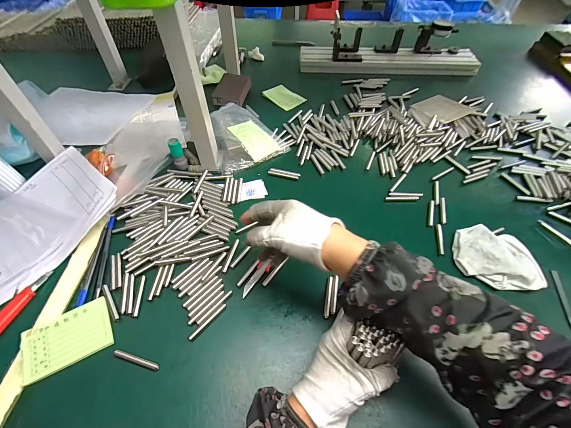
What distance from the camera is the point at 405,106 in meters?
0.678

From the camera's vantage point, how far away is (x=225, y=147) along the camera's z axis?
0.546 m

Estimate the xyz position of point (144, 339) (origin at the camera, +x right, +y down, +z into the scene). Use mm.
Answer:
(-176, 157, 344)

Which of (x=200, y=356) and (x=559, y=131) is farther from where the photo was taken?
(x=559, y=131)

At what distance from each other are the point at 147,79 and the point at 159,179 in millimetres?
418

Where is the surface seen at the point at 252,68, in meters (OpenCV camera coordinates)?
(-0.097, -0.432, 0.832)

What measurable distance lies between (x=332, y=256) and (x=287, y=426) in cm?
15.8

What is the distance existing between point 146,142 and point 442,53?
2.791 feet

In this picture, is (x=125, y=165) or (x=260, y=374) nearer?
(x=260, y=374)

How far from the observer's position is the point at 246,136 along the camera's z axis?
55.6 cm

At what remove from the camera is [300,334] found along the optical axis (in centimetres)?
34.9

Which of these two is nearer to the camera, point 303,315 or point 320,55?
point 303,315

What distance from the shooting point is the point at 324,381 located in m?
0.261

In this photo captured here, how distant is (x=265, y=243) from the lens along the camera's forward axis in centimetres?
29.1

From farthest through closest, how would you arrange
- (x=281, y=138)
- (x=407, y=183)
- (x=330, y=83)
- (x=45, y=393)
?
(x=330, y=83) > (x=281, y=138) > (x=407, y=183) > (x=45, y=393)

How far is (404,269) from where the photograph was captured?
236mm

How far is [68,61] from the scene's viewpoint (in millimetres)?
1000

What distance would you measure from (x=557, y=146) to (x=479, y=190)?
0.239 m

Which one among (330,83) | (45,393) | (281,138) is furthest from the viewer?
(330,83)

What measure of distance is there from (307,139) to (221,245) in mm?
304

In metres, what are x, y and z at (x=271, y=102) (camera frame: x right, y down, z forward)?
(-0.035, -0.281, 0.707)

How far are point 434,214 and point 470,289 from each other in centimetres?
26.6

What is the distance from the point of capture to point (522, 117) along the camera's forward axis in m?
0.659
